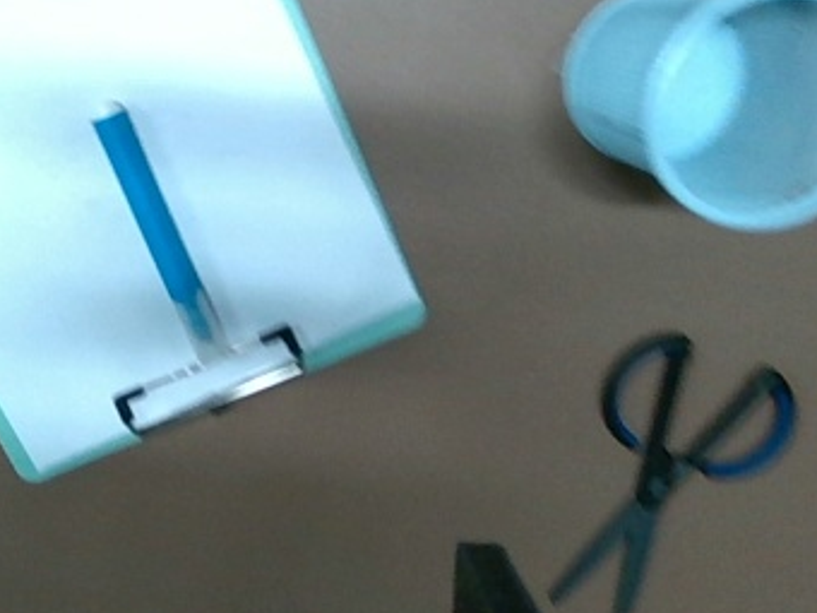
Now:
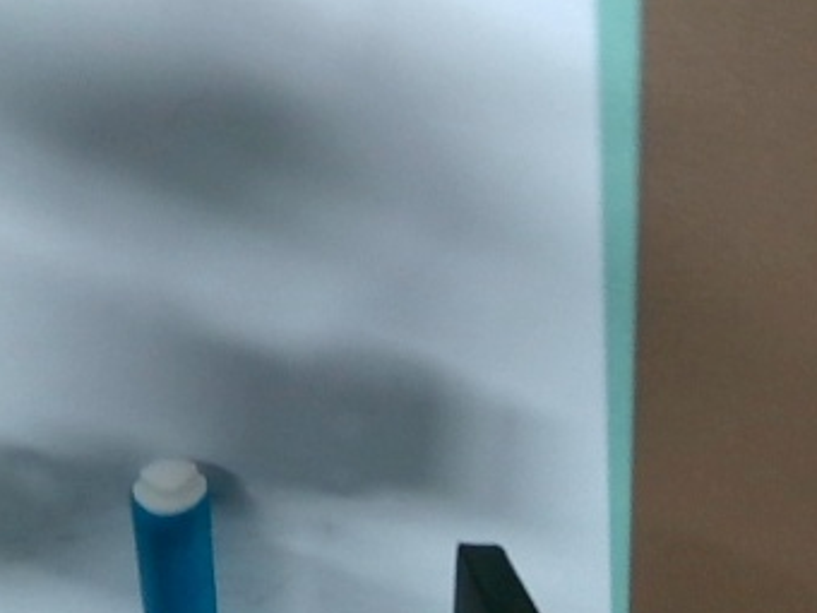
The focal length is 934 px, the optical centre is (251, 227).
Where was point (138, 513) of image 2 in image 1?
[95, 123]
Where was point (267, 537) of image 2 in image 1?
[161, 128]
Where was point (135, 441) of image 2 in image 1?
[87, 100]
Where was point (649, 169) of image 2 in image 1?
out of view
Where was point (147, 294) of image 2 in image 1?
[68, 30]
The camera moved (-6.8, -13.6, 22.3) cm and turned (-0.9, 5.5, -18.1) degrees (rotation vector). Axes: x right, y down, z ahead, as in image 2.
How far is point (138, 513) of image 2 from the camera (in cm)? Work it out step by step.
Same point in image 1: (95, 123)
Lens distortion: small
With the camera's turn undone = (95, 123) rotated by (0.9, -5.5, 18.1) degrees = (46, 48)
Shift in y = 48 − 513 = -465 px
Pixels from centre = 48 − 227 = -179 px
Depth = (focal length × move down − pixels from centre × move ahead) / shift = (934 × (-13.6) − (-179) × 22.3) / (-465) = (-12702.4 − (-3991.7)) / (-465) = -8710.7 / (-465) = 18.7 cm
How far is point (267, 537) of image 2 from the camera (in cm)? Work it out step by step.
Same point in image 1: (161, 128)
Lens distortion: small
With the camera's turn undone = (161, 128) rotated by (0.9, -5.5, 18.1) degrees = (109, 74)
Shift in y = 74 − 537 = -463 px
Pixels from centre = 74 − 227 = -153 px
Depth = (focal length × move down − pixels from centre × move ahead) / shift = (934 × (-13.6) − (-153) × 22.3) / (-463) = (-12702.4 − (-3411.9)) / (-463) = -9290.5 / (-463) = 20.1 cm
